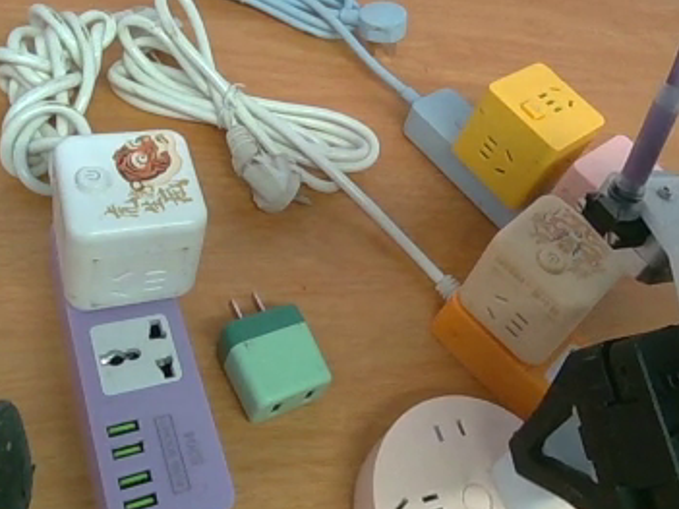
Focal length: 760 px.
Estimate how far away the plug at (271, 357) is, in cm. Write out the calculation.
True size ≈ 4.9 cm
Edges: (249, 314), (296, 407)
Size in the image = √((296 − 249)² + (407 − 314)²) = 104 px
Depth = focal length × true size / size in the image = 760 × 4.9 / 104 = 35.8 cm
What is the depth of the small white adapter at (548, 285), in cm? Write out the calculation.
True size ≈ 5.6 cm
Edges: (495, 236), (582, 317)
Size in the image = √((582 − 495)² + (317 − 236)²) = 119 px
Depth = focal length × true size / size in the image = 760 × 5.6 / 119 = 35.8 cm
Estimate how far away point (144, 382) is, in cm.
32.3
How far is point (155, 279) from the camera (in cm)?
33.0
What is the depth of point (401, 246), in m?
0.450
